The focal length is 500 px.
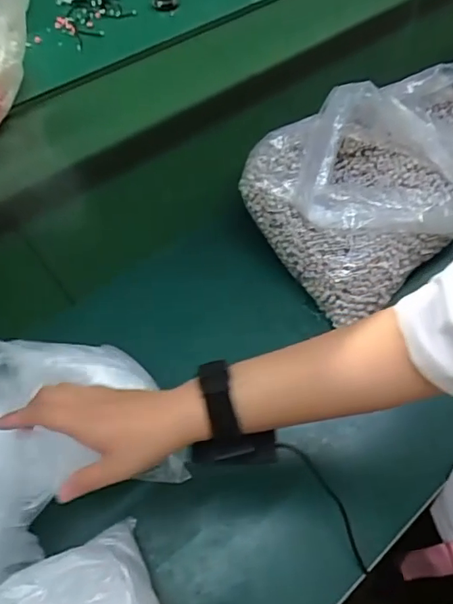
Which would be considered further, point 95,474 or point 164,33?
point 164,33

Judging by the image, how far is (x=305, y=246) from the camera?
61.2 cm

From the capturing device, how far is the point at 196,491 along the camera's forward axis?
20.75 inches

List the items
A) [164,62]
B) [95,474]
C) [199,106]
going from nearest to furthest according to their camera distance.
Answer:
1. [95,474]
2. [199,106]
3. [164,62]

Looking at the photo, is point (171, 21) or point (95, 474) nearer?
point (95, 474)

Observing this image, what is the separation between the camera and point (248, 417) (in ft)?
1.26

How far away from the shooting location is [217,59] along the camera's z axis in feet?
3.37

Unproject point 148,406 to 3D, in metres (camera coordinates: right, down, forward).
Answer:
(-0.057, 0.079, 0.384)

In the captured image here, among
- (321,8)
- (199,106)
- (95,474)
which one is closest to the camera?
(95,474)

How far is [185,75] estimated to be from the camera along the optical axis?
39.65 inches

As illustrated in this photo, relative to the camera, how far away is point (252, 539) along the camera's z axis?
1.680ft

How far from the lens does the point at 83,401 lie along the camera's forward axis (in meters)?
0.39

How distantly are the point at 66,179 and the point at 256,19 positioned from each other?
0.57m

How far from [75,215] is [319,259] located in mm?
400

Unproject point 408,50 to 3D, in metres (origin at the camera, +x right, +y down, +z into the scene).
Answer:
(0.373, -0.509, 1.004)

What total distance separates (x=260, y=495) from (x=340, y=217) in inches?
12.82

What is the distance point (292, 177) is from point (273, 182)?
0.080 ft

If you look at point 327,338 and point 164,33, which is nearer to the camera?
point 327,338

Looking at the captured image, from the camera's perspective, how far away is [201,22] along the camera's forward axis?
0.99m

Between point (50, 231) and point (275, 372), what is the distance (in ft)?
1.72

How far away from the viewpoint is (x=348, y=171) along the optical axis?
2.322 ft

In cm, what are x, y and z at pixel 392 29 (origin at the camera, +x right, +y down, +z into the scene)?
(32.6, -52.7, 96.0)

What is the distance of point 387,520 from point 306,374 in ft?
0.98
